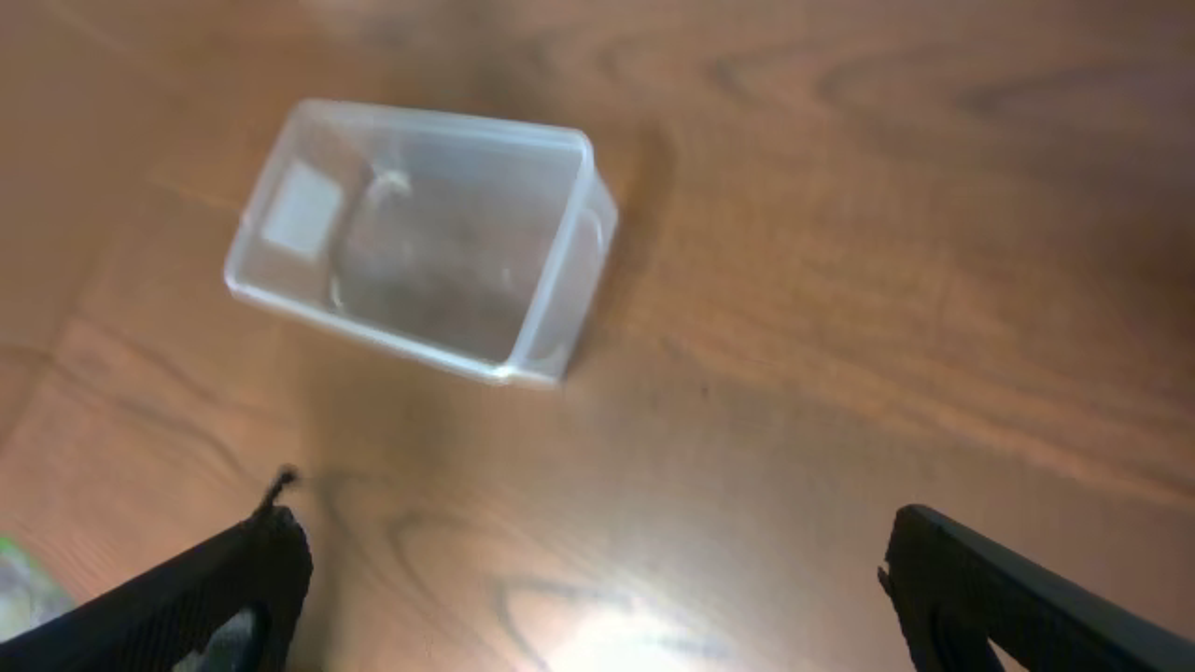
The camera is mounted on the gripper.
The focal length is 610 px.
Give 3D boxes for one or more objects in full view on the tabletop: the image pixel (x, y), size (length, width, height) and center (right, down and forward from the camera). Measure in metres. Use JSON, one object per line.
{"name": "clear plastic container", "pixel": [463, 245], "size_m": [0.310, 0.192, 0.106], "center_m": [-0.142, -0.079, 0.516]}

